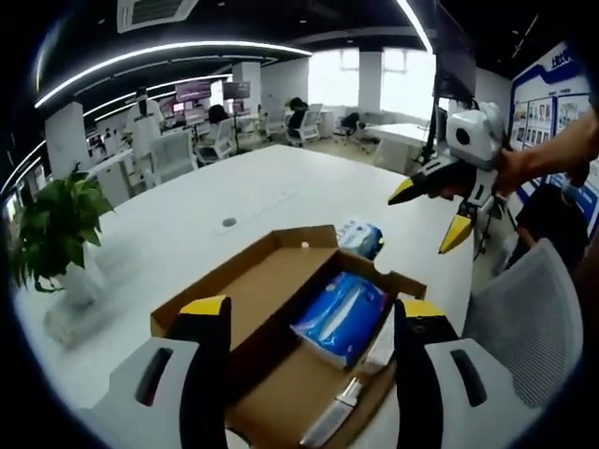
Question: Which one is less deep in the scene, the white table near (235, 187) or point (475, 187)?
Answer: Point (475, 187) is closer.

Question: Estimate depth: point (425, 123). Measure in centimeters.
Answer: It's roughly 365.8cm from the lens.

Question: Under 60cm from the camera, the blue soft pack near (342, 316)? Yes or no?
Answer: Yes

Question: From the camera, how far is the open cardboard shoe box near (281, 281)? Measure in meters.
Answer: Maybe 0.277m.

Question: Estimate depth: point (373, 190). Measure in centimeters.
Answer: About 67.9cm.

